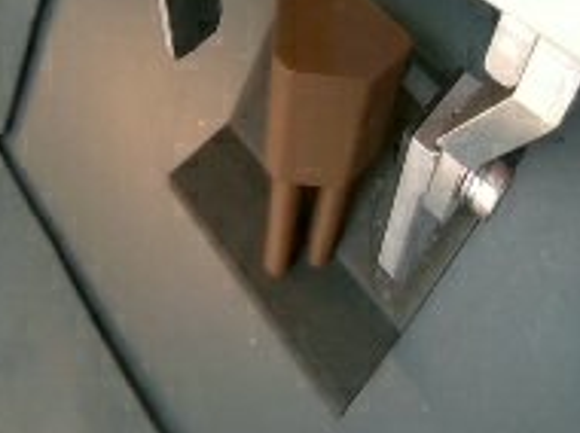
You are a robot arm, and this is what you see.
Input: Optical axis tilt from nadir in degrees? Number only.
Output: 30
